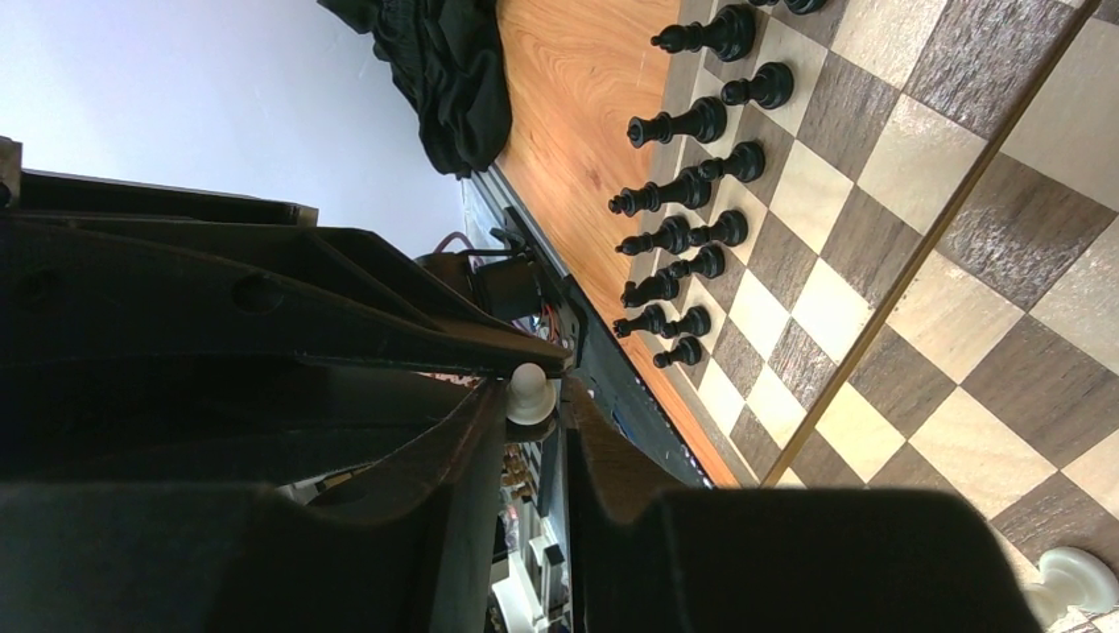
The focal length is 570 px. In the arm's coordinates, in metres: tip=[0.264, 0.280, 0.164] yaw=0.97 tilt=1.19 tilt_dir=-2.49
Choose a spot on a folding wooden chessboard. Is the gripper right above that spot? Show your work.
Folding wooden chessboard: pixel (911, 363)
Spot straight below the gripper: (531, 387)
Offset right in the picture: about 0.022 m
Offset up in the picture: about -0.013 m (measured in the arm's xy plane; from this camera angle, the point appears above the landing spot)
Picture right, in the arm's axes = (cos(yaw), sin(yaw)) = (cos(0.97), sin(0.97)) = (0.565, 0.825)
Picture up, in the arm's axes = (-sin(yaw), cos(yaw)) = (-0.825, 0.565)
Move = offset right * picture right + offset up * picture up = 0.022 * (0.565, 0.825) + (-0.013) * (-0.825, 0.565) = (0.023, 0.011) m
Target = tip + move = (0.264, 0.280) + (0.023, 0.011) = (0.287, 0.291) m
Length of the move = sqrt(0.023^2 + 0.011^2) = 0.025 m
Lined up (within 0.02 m)? 0.025 >= 0.02, so no
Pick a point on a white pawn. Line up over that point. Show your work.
White pawn: pixel (1078, 583)
Spot straight below the gripper: (531, 387)
Offset right in the picture: about 0.083 m
Offset up in the picture: about -0.039 m
Picture right, in the arm's axes = (cos(yaw), sin(yaw)) = (cos(0.97), sin(0.97)) = (0.565, 0.825)
Picture up, in the arm's axes = (-sin(yaw), cos(yaw)) = (-0.825, 0.565)
Move = offset right * picture right + offset up * picture up = 0.083 * (0.565, 0.825) + (-0.039) * (-0.825, 0.565) = (0.079, 0.046) m
Target = tip + move = (0.264, 0.280) + (0.079, 0.046) = (0.343, 0.326) m
Length of the move = sqrt(0.079^2 + 0.046^2) = 0.091 m
Already lined up (within 0.02 m)? 0.091 >= 0.02, so no
